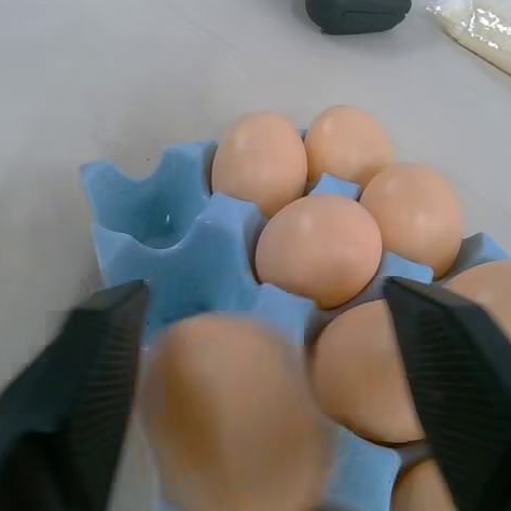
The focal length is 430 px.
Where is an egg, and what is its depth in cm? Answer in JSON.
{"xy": [320, 247], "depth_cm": 13.7}
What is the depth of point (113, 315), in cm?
8.1
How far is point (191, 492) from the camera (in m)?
0.090
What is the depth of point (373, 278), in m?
0.142
